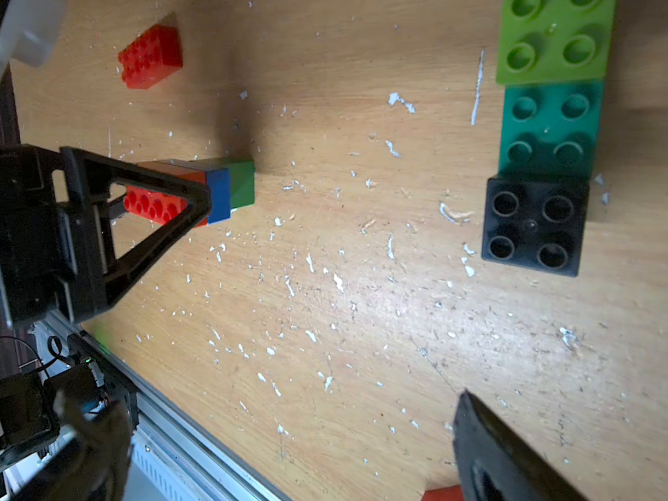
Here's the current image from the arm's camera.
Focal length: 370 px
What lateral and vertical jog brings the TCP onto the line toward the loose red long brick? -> left by 0.113 m, then up by 0.058 m
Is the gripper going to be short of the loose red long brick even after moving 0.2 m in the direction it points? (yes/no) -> yes
